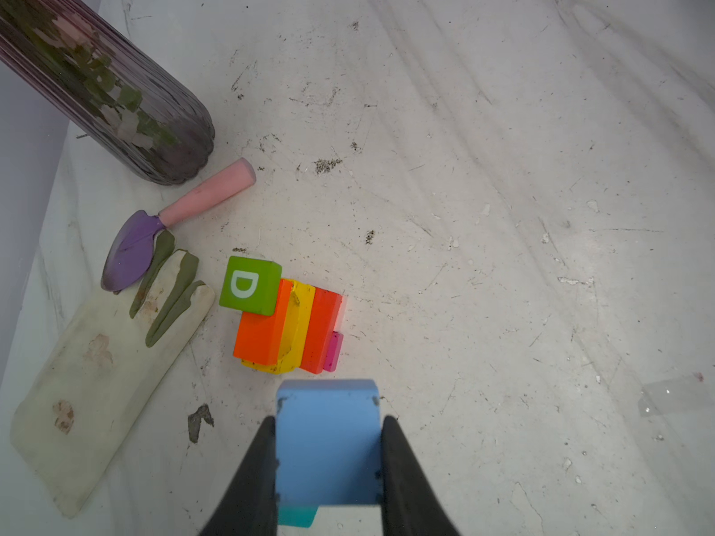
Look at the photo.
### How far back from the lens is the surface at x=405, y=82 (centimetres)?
30

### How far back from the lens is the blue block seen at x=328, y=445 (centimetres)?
9

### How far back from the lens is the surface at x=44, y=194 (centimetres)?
37

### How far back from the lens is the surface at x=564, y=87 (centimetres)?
27

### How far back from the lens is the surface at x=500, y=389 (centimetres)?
23

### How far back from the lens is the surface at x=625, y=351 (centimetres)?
22

